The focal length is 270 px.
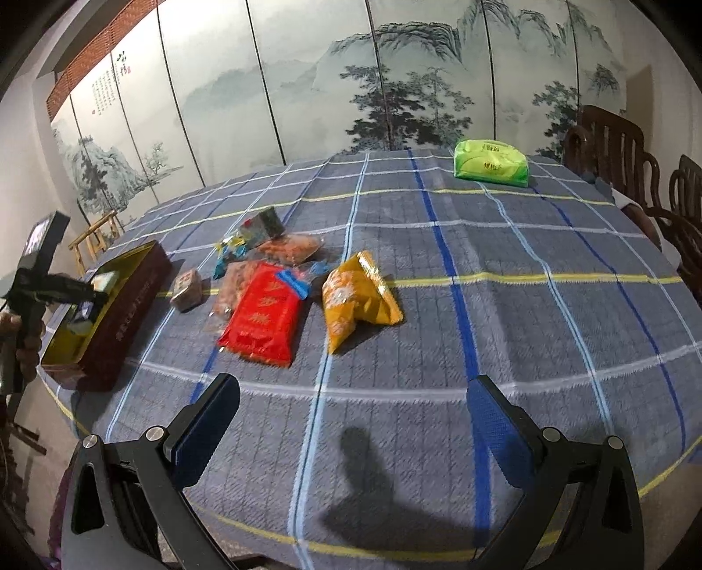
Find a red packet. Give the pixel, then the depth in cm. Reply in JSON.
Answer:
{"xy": [263, 320], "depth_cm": 21.3}

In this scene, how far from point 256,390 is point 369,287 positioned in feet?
0.381

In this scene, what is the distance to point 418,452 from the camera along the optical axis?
0.137m

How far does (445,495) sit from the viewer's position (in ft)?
0.375

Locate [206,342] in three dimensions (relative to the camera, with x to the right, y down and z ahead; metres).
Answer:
(-0.139, 0.043, 0.229)

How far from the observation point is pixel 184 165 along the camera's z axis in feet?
3.818

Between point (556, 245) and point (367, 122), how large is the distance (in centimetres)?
100.6

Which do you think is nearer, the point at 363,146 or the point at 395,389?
the point at 395,389

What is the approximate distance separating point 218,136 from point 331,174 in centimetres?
97.6

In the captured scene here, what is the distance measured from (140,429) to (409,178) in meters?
0.526

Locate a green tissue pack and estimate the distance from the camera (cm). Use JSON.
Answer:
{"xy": [492, 163], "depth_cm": 37.4}

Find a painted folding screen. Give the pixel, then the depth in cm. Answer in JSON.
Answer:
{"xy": [351, 88], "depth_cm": 86.8}

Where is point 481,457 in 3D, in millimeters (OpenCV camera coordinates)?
(76, 95, 126)

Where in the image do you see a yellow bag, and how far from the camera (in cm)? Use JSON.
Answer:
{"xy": [356, 298], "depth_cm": 19.4}

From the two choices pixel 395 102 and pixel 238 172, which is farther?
pixel 238 172

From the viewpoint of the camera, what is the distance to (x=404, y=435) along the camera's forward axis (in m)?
0.147

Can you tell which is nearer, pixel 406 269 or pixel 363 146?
pixel 406 269

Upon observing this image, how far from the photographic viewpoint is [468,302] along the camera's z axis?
0.705ft

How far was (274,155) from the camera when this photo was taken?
1122mm

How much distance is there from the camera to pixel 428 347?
0.191 metres

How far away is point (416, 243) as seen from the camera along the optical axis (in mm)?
289

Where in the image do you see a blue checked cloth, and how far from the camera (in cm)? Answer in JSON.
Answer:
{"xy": [483, 307], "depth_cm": 20.8}
